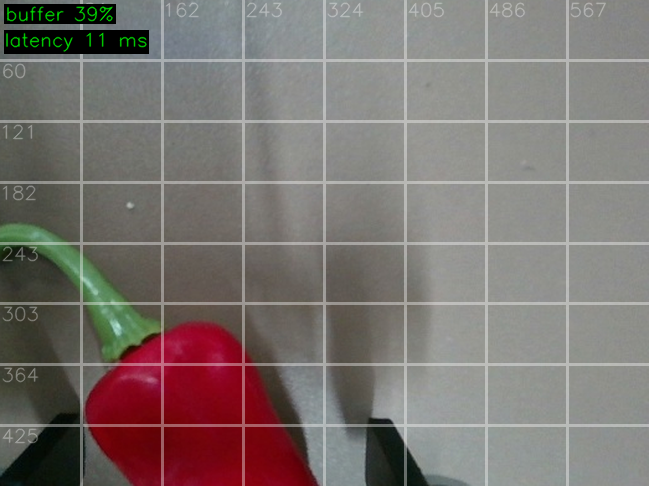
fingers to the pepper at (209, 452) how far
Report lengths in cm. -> Approx. 5.2 cm
